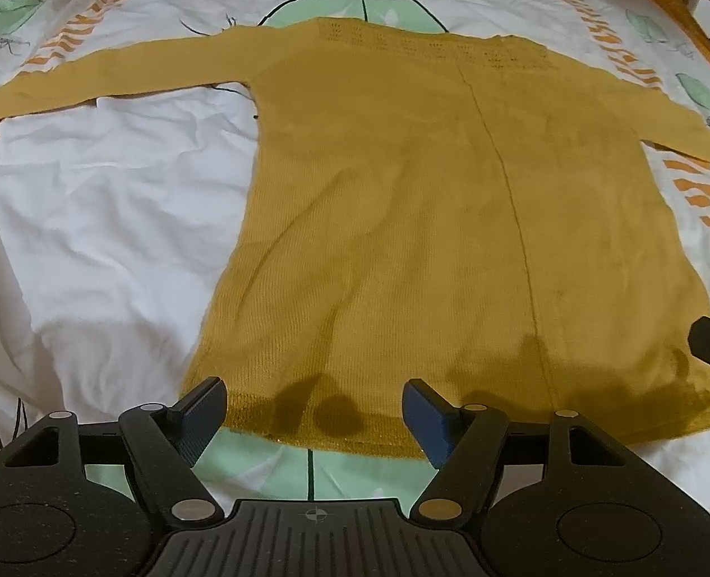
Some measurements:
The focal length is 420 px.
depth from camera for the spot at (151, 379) 201 millimeters.
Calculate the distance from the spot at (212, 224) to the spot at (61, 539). 232 millimeters.
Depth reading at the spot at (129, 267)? 233 millimeters.
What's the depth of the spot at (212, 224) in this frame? 255 millimeters.
